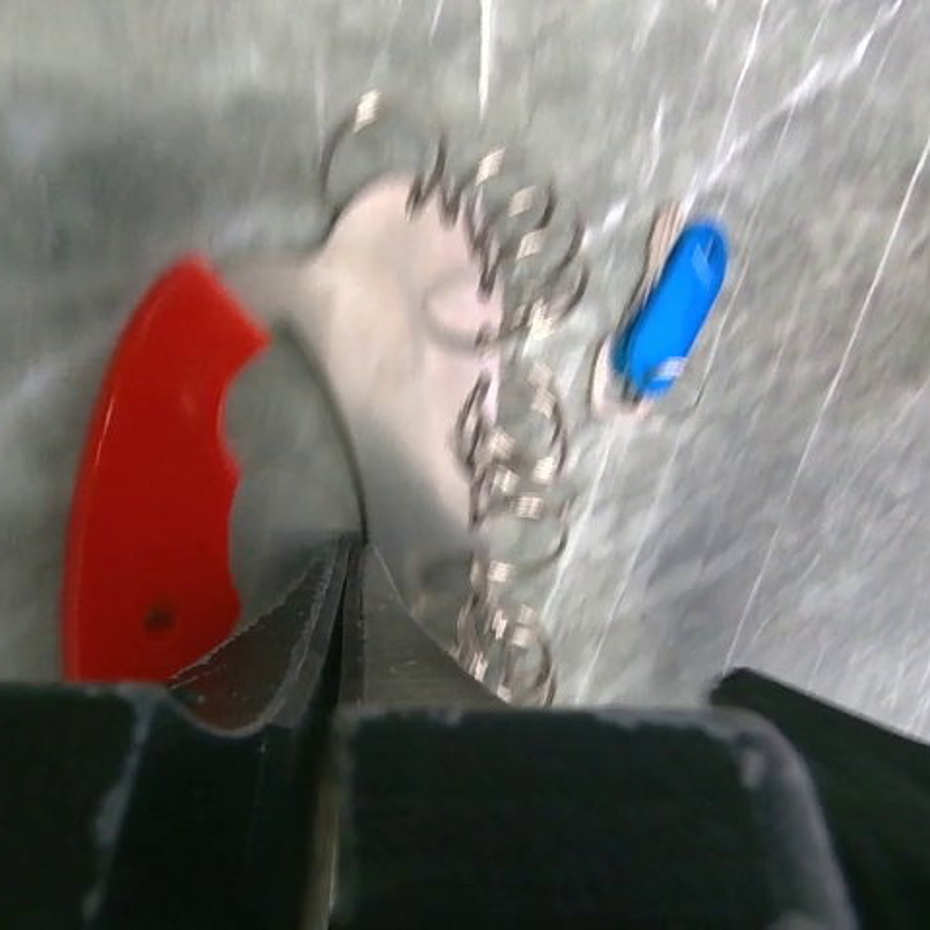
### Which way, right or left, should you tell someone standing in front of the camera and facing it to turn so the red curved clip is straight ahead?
Right.

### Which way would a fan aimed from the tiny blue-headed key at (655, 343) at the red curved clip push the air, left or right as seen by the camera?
Left.

